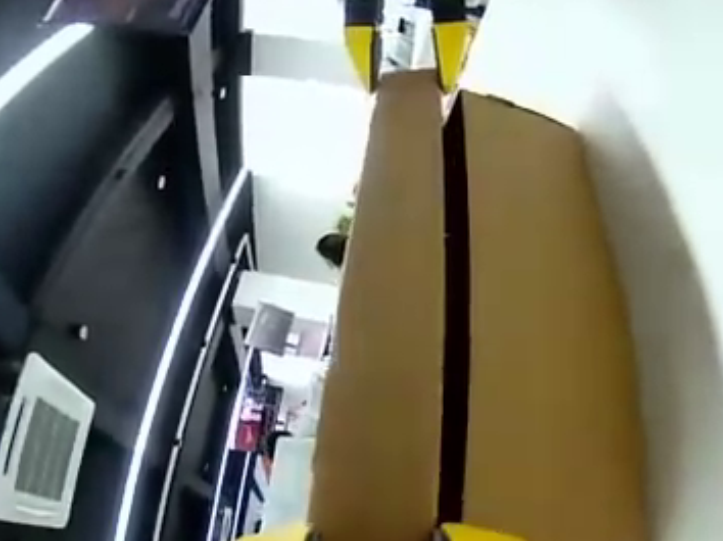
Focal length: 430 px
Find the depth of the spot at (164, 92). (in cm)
About 352.5 cm.
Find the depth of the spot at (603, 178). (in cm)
About 24.1 cm.
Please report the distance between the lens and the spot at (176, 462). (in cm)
About 457.9 cm.
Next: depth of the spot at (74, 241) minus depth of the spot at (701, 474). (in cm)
About 242.0 cm.
